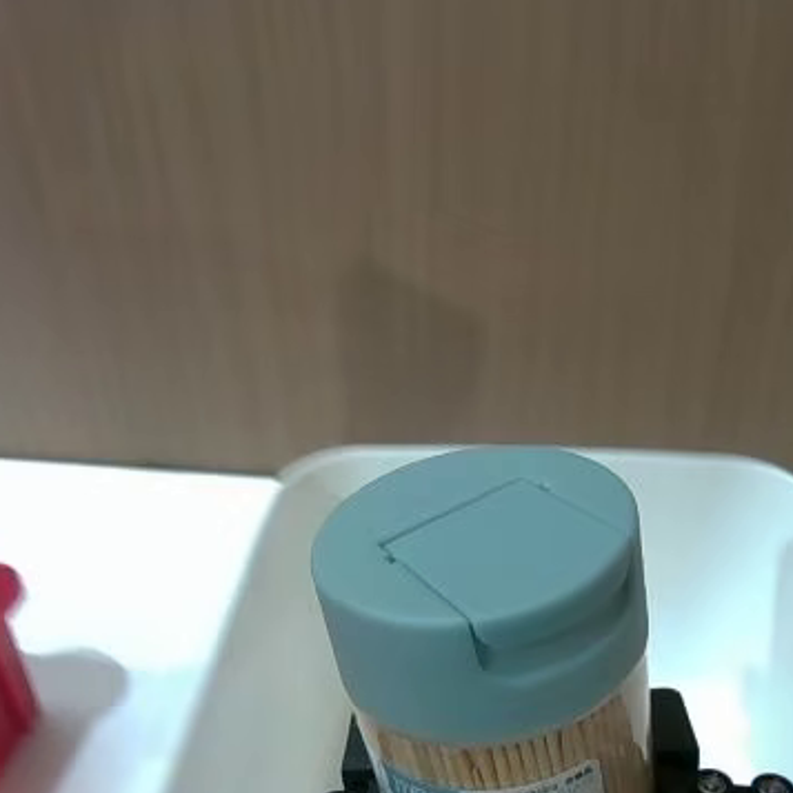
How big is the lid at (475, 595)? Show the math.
Physical size ≈ 4.1 cm
Edge pixels: (324, 611), (642, 579)
Apparent size = √((642 − 324)² + (611 − 579)²) = 320 px
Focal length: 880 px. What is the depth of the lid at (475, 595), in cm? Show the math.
Distance from the camera = focal length × physical size / apparent size = 880 × 4.1 / 320 = 11.3 cm
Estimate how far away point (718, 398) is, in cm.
45.8
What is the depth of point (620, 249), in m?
0.416
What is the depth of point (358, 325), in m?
0.452
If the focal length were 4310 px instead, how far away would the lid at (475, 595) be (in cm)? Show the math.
Distance from the camera = focal length × physical size / apparent size = 4310 × 4.1 / 320 = 55.2 cm
